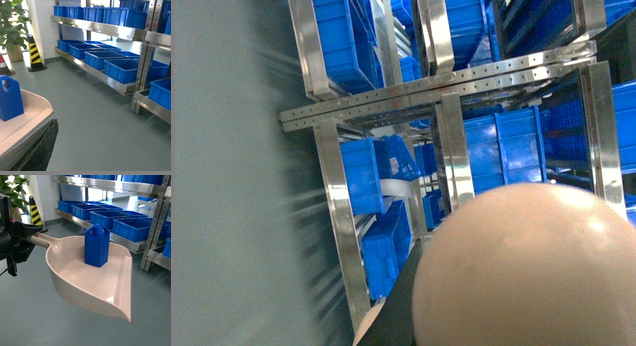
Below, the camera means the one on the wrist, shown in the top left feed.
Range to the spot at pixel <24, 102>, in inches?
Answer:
about 14.2 inches
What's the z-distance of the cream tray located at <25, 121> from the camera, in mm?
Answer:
about 317 millimeters
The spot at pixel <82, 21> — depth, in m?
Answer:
about 1.736 meters
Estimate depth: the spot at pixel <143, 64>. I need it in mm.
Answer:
about 1312 millimeters
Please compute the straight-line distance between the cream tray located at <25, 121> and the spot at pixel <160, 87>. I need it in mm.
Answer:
about 1087 millimeters
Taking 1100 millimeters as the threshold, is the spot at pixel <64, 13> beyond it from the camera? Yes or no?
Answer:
yes
